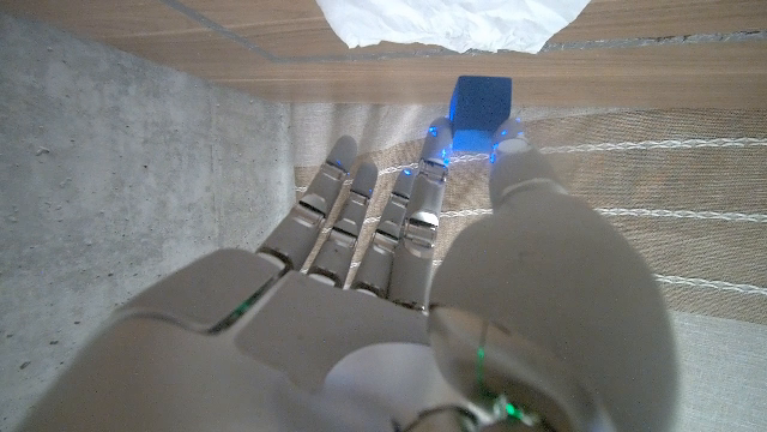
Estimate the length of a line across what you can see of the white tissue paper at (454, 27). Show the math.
Physical size ≈ 19.5 cm
Endpoints: (331, 27), (563, 27)
Size in pixels = 563 - 331 = 232 px
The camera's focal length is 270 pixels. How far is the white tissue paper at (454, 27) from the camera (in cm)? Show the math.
Depth = focal length × physical size / size in pixels = 270 × 19.5 / 232 = 22.7 cm
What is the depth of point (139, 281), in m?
0.450
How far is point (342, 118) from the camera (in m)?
0.649
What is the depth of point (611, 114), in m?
0.468
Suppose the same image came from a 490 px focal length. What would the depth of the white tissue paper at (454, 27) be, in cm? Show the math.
Depth = focal length × physical size / size in pixels = 490 × 19.5 / 232 = 41.2 cm
